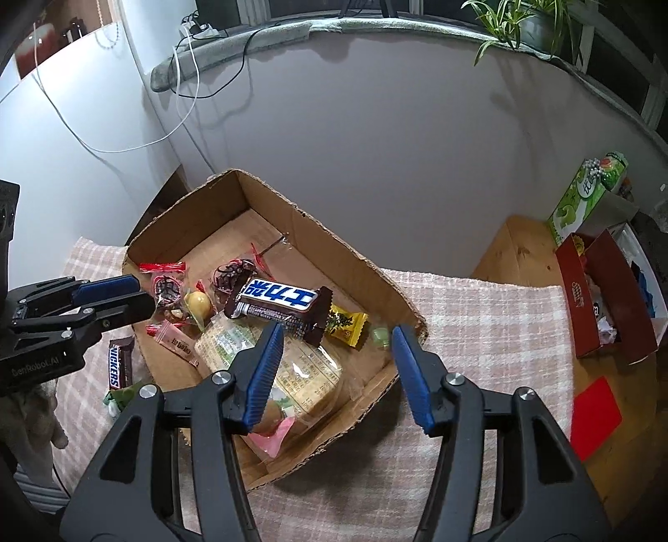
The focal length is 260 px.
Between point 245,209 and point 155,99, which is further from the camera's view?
point 155,99

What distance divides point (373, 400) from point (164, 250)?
268 mm

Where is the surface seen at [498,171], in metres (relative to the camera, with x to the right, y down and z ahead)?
(0.391, -0.220, 0.499)

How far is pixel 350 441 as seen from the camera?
166 millimetres

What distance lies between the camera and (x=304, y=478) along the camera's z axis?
149mm

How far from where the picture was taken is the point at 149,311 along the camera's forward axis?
134 mm

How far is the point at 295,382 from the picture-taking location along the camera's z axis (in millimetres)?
157

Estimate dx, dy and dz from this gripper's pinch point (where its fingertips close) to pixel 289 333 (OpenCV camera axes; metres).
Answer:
(-0.033, 0.012, 0.043)

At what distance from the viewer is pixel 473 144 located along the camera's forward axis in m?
0.463

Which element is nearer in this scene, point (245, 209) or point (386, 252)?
point (245, 209)

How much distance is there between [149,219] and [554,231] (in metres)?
1.248

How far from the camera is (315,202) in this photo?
0.715 meters

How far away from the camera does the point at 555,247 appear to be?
0.518m

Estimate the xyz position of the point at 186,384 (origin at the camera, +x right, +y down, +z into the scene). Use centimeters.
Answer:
(-12.2, 9.9, 16.8)

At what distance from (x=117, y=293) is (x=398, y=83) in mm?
529

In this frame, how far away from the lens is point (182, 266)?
0.814 feet

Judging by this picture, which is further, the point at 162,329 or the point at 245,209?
the point at 245,209

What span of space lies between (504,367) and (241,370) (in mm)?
217

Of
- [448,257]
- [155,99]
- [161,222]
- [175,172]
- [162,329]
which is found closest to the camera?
[162,329]

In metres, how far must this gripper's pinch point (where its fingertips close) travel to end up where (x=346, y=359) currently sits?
0.080

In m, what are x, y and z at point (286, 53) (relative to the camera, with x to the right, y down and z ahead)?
(-0.096, -0.408, 0.368)

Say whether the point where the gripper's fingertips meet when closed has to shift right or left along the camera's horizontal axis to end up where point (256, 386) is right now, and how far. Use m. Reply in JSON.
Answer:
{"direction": "left", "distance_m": 0.028}

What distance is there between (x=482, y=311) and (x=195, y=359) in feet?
0.895

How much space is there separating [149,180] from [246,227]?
0.511 metres

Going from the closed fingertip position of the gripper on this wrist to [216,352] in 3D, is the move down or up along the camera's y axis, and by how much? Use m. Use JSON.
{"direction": "down", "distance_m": 0.033}

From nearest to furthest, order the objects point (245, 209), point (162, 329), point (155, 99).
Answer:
point (162, 329) < point (245, 209) < point (155, 99)

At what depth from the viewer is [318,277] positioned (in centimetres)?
24.4
